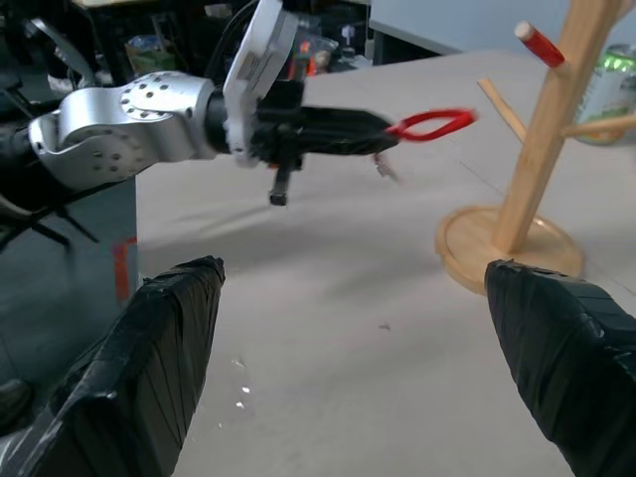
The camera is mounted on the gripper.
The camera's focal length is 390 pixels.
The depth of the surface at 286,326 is 29.8 cm.
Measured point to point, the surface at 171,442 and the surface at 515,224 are 31.3 cm apart.
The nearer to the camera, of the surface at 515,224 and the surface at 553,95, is the surface at 553,95.
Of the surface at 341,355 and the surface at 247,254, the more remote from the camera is the surface at 247,254.
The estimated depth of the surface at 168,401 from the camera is 6.7 cm.
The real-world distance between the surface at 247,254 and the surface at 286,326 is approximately 9.0 cm.
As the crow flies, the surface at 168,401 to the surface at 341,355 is 22.3 cm.
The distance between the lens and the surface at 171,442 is 6.8 cm.
